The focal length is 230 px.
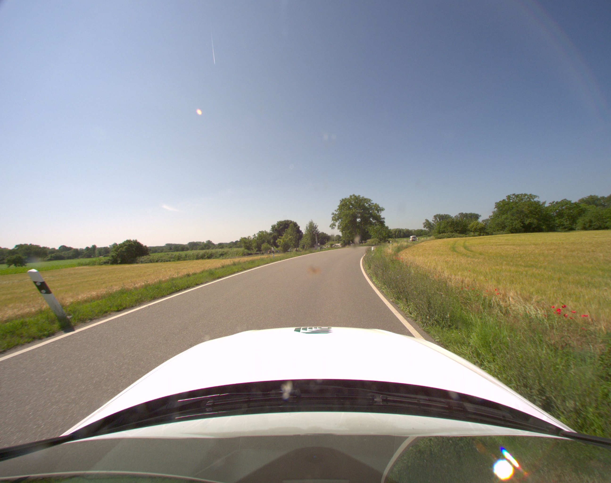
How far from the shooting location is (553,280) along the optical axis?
872 centimetres

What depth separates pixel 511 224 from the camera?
234 ft

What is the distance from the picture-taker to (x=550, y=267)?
1170 cm

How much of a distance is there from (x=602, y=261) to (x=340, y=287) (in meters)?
15.4

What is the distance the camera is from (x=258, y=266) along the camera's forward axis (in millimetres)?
13532

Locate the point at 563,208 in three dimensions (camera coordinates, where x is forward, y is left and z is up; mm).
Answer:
(79761, -88329, 10828)

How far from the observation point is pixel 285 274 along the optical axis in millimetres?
10285

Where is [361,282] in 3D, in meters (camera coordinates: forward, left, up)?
(8.32, -1.86, -1.51)

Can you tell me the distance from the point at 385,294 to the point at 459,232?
81.6 meters

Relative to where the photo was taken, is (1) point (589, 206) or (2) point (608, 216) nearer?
(2) point (608, 216)

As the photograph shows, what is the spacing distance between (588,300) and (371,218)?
157ft

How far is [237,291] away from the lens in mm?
6949

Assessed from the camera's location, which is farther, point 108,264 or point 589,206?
point 589,206

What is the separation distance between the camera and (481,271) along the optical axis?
1159cm

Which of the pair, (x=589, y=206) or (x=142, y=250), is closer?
(x=142, y=250)

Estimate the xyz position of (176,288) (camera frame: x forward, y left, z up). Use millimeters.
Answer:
(7104, 4142, -1466)

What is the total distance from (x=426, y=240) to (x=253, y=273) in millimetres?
56662

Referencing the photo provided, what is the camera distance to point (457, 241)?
50.8 m

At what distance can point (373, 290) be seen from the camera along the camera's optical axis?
698 cm

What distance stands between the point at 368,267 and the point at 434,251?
61.1 ft

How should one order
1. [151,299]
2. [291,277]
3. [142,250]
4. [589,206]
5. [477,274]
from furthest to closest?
[589,206]
[142,250]
[477,274]
[291,277]
[151,299]

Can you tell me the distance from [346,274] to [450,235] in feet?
231

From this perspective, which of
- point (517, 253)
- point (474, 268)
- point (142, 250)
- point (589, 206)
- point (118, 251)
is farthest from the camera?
point (589, 206)
